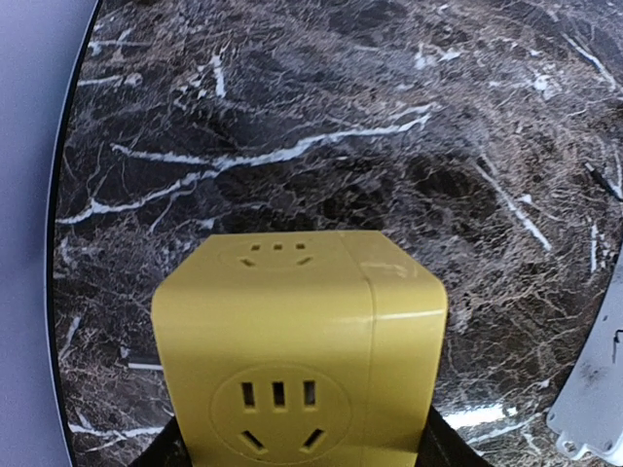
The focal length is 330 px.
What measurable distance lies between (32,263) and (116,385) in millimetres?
118

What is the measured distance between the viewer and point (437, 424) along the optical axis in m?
0.08

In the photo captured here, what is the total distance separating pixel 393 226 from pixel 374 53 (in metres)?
0.13

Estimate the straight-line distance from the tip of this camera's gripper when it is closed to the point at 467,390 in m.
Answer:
0.15

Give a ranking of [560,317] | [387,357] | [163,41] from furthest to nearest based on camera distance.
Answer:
[163,41], [560,317], [387,357]

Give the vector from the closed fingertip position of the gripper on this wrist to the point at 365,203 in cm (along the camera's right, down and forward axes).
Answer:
(3.6, -7.3, 11.1)

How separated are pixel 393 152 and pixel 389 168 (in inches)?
0.47

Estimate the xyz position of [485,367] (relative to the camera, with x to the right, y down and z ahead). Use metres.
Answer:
(0.122, 0.089, 0.190)

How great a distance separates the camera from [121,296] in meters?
0.20

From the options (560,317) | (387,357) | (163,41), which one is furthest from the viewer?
(163,41)

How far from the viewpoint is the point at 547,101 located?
0.21m

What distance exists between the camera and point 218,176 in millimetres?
207

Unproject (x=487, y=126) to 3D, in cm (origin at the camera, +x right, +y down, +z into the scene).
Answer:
(13.4, -7.8, 20.9)

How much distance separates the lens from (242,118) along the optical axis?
0.21 meters

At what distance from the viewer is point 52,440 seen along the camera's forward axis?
0.18 metres

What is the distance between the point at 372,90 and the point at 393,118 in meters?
0.03

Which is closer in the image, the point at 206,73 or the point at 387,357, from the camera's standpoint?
the point at 387,357

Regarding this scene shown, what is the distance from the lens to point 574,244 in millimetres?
198

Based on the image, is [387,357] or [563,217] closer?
[387,357]

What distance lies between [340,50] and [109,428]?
0.32 meters

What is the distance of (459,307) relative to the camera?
0.639ft

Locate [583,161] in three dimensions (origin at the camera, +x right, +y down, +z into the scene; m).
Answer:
(0.235, -0.062, 0.206)

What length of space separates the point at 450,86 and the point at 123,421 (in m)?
0.34

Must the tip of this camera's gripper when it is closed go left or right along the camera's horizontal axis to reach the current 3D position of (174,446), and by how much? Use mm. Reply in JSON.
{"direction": "left", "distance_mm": 37}

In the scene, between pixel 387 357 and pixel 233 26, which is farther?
pixel 233 26

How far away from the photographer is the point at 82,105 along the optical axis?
0.709 feet

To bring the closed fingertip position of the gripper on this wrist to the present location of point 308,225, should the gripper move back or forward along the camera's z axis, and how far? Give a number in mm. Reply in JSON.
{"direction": "forward", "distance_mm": 110}
